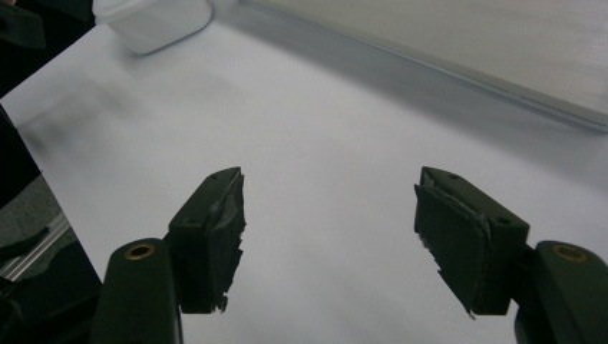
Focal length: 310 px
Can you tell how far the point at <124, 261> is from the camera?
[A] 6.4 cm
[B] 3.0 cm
A
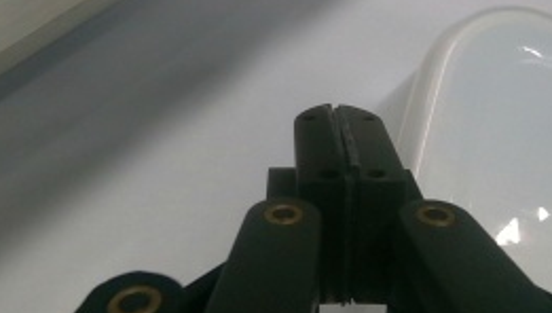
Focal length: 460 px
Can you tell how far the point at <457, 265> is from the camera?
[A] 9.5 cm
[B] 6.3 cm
B
